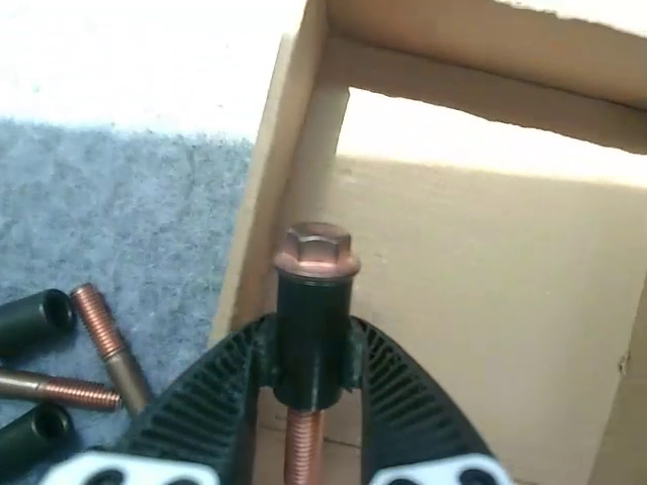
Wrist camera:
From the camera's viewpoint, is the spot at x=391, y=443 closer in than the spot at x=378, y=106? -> Yes.
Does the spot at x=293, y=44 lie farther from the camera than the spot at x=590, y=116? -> No.
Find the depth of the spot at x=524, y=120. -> Maybe 0.173 metres.
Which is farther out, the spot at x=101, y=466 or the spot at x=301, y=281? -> I think the spot at x=301, y=281.
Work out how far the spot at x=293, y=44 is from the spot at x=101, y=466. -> About 0.102 metres apart.
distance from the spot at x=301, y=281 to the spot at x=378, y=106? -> Best guess: 0.091 metres.
